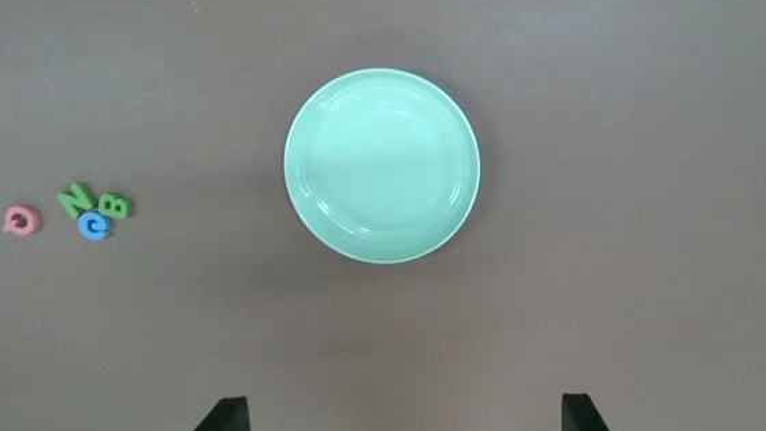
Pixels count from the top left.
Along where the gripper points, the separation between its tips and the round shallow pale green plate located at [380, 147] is 15.7 inches.
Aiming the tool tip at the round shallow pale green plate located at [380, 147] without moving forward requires 1.9 inches left and 3.2 inches up.
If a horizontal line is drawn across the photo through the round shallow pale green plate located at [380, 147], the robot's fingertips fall below it.
